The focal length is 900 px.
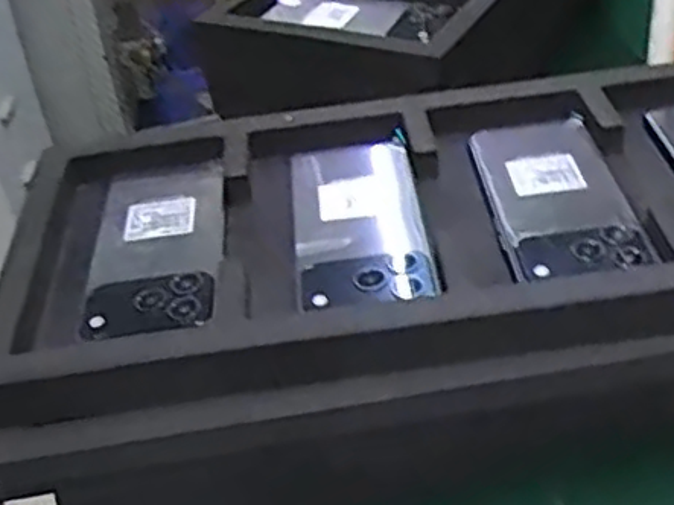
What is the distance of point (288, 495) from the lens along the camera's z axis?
1.526 ft

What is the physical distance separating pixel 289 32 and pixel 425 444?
1.531 feet

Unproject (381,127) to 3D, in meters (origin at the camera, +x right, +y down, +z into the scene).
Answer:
(0.031, -0.088, 0.627)

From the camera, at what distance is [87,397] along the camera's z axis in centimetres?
44.2

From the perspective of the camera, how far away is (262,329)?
437 millimetres

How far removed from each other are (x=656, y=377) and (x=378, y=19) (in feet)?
1.79

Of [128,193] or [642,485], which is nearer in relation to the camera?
[642,485]

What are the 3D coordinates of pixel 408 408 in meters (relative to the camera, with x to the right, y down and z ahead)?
(0.035, 0.077, 0.440)

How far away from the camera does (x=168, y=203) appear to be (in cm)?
57.5

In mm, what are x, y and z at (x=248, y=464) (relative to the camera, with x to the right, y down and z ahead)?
(-44, 105, 446)

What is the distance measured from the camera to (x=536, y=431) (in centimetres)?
45.6

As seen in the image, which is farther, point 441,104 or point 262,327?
point 441,104

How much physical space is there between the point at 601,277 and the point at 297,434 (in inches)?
6.58

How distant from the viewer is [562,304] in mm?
430

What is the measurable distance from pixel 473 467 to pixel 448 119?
25.5 centimetres

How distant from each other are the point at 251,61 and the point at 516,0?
0.823 ft

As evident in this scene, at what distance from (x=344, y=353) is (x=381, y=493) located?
0.09m

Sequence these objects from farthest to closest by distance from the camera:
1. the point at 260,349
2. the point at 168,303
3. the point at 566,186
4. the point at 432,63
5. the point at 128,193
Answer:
the point at 432,63, the point at 128,193, the point at 566,186, the point at 168,303, the point at 260,349

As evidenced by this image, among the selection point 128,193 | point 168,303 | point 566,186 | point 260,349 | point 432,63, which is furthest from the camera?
point 432,63

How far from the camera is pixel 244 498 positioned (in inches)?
18.21

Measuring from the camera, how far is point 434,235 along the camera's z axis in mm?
500

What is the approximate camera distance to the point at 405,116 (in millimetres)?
622
